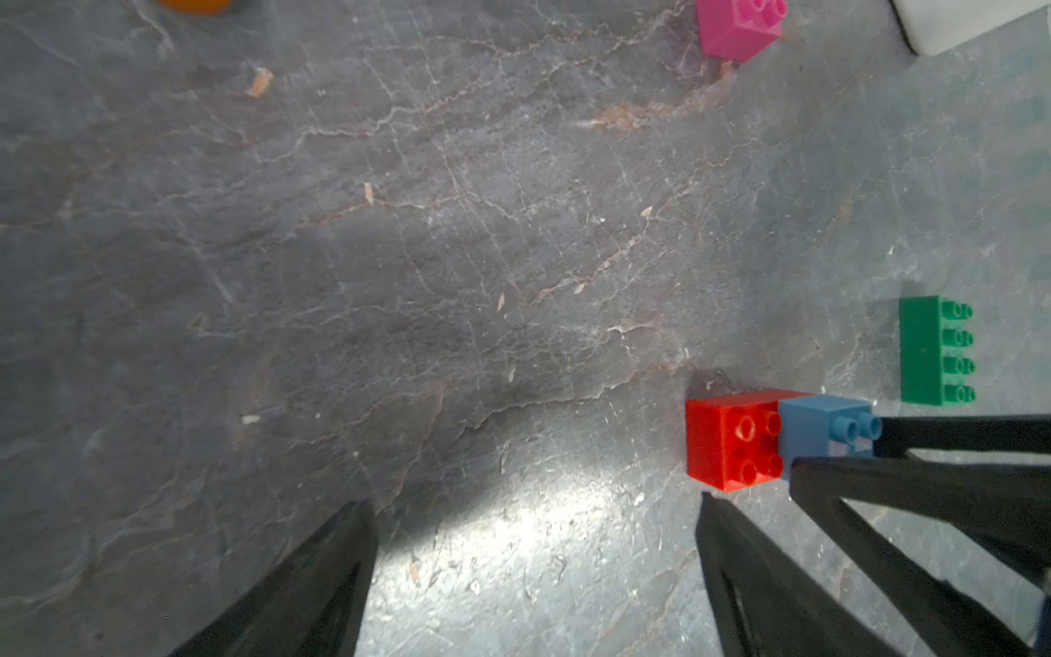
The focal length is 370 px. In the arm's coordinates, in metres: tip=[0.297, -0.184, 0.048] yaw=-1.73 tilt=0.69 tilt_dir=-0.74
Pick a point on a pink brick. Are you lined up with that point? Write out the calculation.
Pink brick: pixel (739, 23)
Spot straight below the gripper: (489, 486)
Error right in the picture ≈ 0.107 m
Error up in the picture ≈ 0.179 m
Picture right, in the arm's axes = (cos(yaw), sin(yaw)) = (cos(-1.73), sin(-1.73)) = (-0.159, -0.987)
Picture up, in the arm's axes = (-sin(yaw), cos(yaw)) = (0.987, -0.159)
Move = error right × picture right + error up × picture up = 0.107 × (-0.159, -0.987) + 0.179 × (0.987, -0.159) = (0.160, -0.134) m
Target = tip + move = (0.297, -0.184) + (0.160, -0.134) = (0.457, -0.318) m
Length of the move = √(0.160² + (-0.134)²) = 0.209 m
Lined up (within 0.02 m)? 0.209 ≥ 0.02, so no
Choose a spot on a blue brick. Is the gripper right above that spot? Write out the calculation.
Blue brick: pixel (830, 425)
Spot straight below the gripper: (489, 486)
Error right in the picture ≈ 0.123 m
Error up in the picture ≈ 0.017 m
Picture right, in the arm's axes = (cos(yaw), sin(yaw)) = (cos(-1.73), sin(-1.73)) = (-0.159, -0.987)
Picture up, in the arm's axes = (-sin(yaw), cos(yaw)) = (0.987, -0.159)
Move = error right × picture right + error up × picture up = 0.123 × (-0.159, -0.987) + 0.017 × (0.987, -0.159) = (-0.003, -0.124) m
Target = tip + move = (0.297, -0.184) + (-0.003, -0.124) = (0.294, -0.308) m
Length of the move = √((-0.003)² + (-0.124)²) = 0.124 m
Lined up (within 0.02 m)? 0.124 ≥ 0.02, so no
